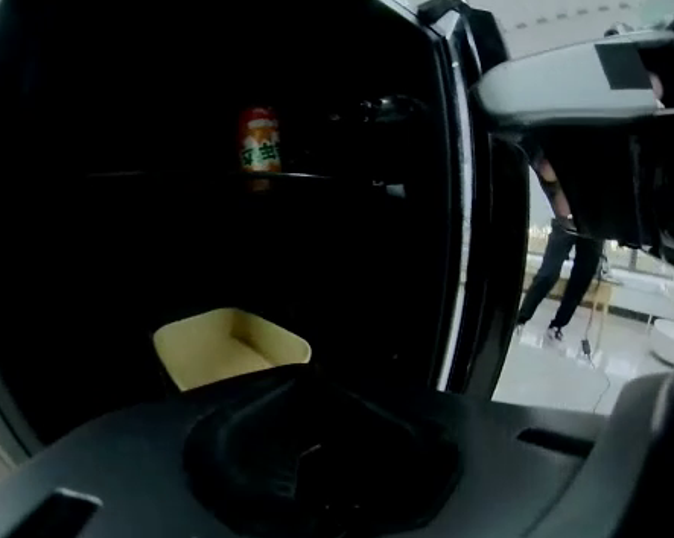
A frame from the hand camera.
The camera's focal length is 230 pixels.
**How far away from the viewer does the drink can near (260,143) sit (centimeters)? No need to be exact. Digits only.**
29

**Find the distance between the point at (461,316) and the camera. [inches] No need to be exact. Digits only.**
10

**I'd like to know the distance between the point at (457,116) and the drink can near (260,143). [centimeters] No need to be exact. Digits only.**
26

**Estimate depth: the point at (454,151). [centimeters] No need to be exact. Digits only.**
20

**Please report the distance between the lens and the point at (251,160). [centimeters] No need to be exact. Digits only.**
30

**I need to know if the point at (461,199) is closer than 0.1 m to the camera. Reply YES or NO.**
NO

